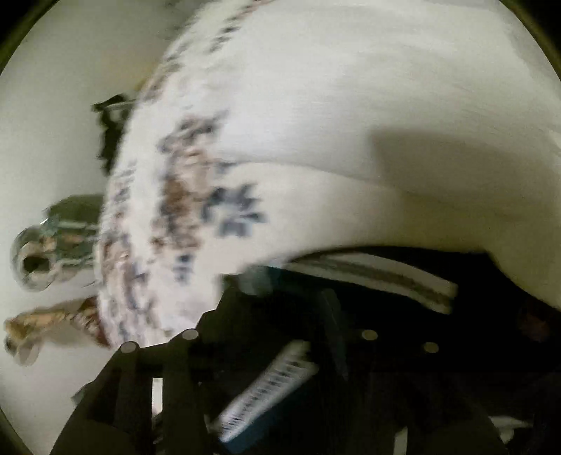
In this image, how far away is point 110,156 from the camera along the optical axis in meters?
0.898
